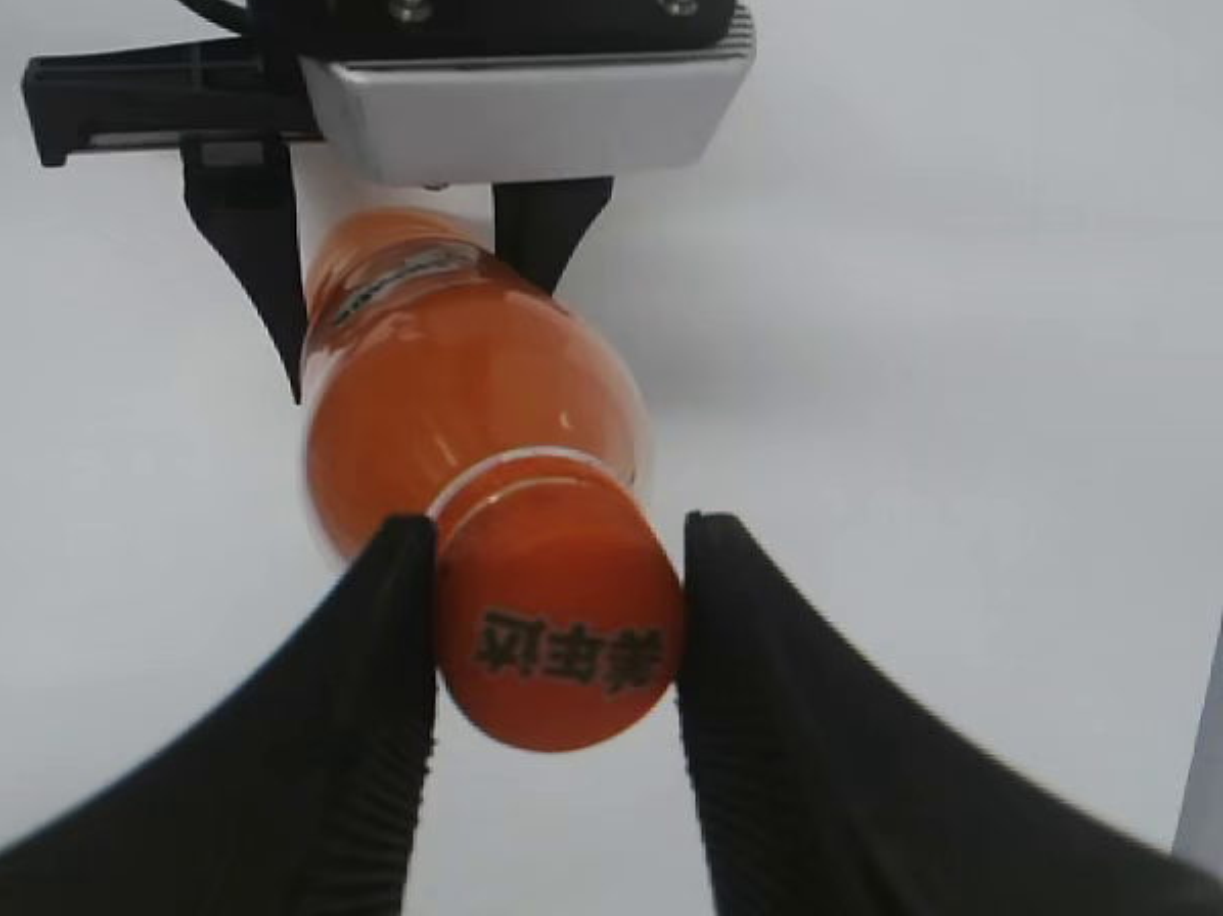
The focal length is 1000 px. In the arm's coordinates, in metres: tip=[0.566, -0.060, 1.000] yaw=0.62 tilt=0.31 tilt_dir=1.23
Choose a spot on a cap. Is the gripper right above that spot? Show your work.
Cap: pixel (553, 636)
Where the gripper would land: (563, 597)
Gap right in the image ≈ -0.005 m
Gap up in the image ≈ 0.002 m
Image right, in the arm's axes = (cos(yaw), sin(yaw)) = (cos(0.62), sin(0.62)) = (0.814, 0.581)
Image up, in the arm's axes = (-sin(yaw), cos(yaw)) = (-0.581, 0.814)
Move = gap right × image right + gap up × image up = -0.005 × (0.814, 0.581) + 0.002 × (-0.581, 0.814) = (-0.005, -0.001) m
Target = tip + move = (0.566, -0.060) + (-0.005, -0.001) = (0.561, -0.061) m
Distance to move = √((-0.005)² + (-0.001)²) = 0.005 m
Lined up (within 0.02 m)? 0.005 < 0.02, so yes
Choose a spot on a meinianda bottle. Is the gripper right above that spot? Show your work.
Meinianda bottle: pixel (450, 391)
Where the gripper would land: (563, 597)
Gap right in the image ≈ -0.008 m
Gap up in the image ≈ 0.019 m
Image right, in the arm's axes = (cos(yaw), sin(yaw)) = (cos(0.62), sin(0.62)) = (0.814, 0.581)
Image up, in the arm's axes = (-sin(yaw), cos(yaw)) = (-0.581, 0.814)
Move = gap right × image right + gap up × image up = -0.008 × (0.814, 0.581) + 0.019 × (-0.581, 0.814) = (-0.018, 0.011) m
Target = tip + move = (0.566, -0.060) + (-0.018, 0.011) = (0.548, -0.049) m
Distance to move = √((-0.018)² + 0.011²) = 0.021 m
Lined up (within 0.02 m)? 0.021 ≥ 0.02, so no
